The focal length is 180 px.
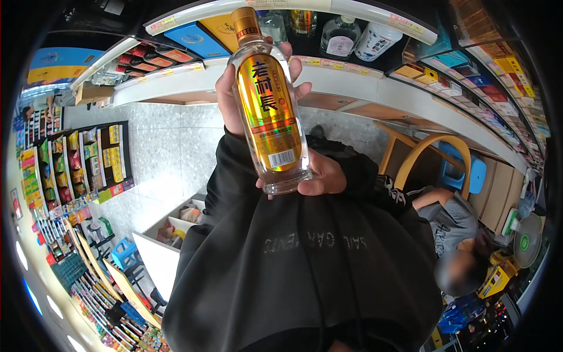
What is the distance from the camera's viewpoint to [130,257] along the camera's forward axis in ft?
6.635

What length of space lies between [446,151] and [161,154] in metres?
2.675

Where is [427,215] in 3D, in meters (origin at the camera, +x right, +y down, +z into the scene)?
(0.733, 0.189, 0.674)

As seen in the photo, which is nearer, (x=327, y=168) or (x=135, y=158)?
(x=327, y=168)

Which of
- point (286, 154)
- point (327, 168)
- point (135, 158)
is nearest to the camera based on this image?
point (286, 154)

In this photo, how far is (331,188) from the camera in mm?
233

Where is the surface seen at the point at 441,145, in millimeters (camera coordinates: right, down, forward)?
(1445, -290, 1138)

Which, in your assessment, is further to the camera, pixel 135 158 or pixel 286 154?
pixel 135 158

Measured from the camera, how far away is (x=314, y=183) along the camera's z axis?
221 mm

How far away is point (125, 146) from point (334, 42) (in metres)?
2.191

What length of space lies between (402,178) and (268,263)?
27.98 inches

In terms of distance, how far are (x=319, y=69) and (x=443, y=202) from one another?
808 millimetres

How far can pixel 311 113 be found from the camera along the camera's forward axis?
49.40 inches

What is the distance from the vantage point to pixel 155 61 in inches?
15.13

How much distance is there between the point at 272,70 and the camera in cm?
17.5

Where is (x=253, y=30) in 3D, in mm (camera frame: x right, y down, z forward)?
(-36, -177, 162)

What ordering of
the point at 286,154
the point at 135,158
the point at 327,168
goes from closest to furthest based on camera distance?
1. the point at 286,154
2. the point at 327,168
3. the point at 135,158

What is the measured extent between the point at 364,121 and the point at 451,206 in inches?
35.17

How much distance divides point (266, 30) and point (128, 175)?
2.143 metres

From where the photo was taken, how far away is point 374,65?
1.325 feet

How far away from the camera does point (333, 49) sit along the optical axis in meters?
0.370

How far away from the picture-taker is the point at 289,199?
271 millimetres
